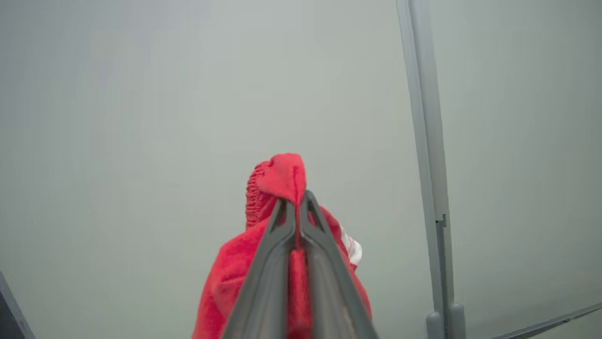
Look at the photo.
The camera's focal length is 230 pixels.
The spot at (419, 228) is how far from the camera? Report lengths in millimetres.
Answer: ~559 millimetres
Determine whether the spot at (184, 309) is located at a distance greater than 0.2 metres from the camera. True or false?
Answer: true
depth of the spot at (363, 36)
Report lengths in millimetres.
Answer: ~478 millimetres
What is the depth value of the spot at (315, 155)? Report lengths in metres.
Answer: ~0.505 metres
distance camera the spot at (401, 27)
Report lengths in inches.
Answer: ~19.0 inches
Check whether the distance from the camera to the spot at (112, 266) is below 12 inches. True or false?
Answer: false
